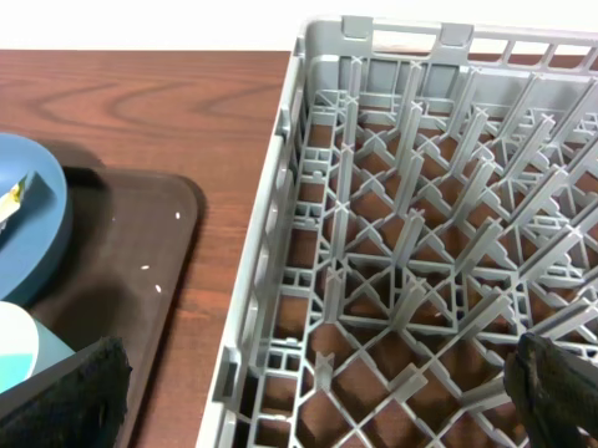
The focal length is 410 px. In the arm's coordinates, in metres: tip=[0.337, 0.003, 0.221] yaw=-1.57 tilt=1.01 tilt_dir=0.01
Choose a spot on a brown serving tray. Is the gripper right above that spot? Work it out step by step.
Brown serving tray: at (107, 296)
Going straight down, the gripper lands at: (319, 446)
Offset right in the picture: about -0.181 m
Offset up in the picture: about 0.110 m
Picture right, in the arm's axes = (cos(yaw), sin(yaw)) = (cos(-1.57), sin(-1.57)) = (0.001, -1.000)
Picture up, in the arm's axes = (-sin(yaw), cos(yaw)) = (1.000, 0.001)
Move = offset right * picture right + offset up * picture up = -0.181 * (0.001, -1.000) + 0.110 * (1.000, 0.001) = (0.110, 0.181) m
Goal = tip + move = (0.337, 0.003) + (0.110, 0.181) = (0.447, 0.184) m
Distance to move = sqrt(0.110^2 + 0.181^2) = 0.212 m
Lined up (within 0.02 m)? 0.212 >= 0.02, so no
